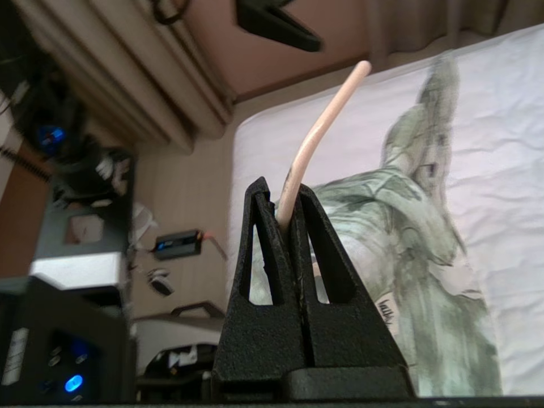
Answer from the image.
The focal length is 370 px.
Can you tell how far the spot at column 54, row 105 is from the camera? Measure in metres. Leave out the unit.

0.462

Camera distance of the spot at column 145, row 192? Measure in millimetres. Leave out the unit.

1851

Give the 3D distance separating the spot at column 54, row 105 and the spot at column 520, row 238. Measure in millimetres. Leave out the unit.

757

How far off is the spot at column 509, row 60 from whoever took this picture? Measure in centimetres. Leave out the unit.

80.1

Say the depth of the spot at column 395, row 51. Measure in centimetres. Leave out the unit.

194.5

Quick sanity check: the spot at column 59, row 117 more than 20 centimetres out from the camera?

yes

